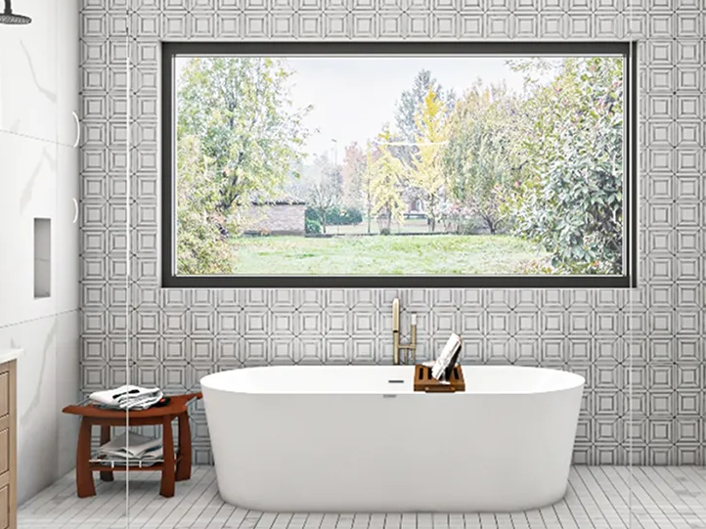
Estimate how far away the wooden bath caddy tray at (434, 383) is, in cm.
465.6
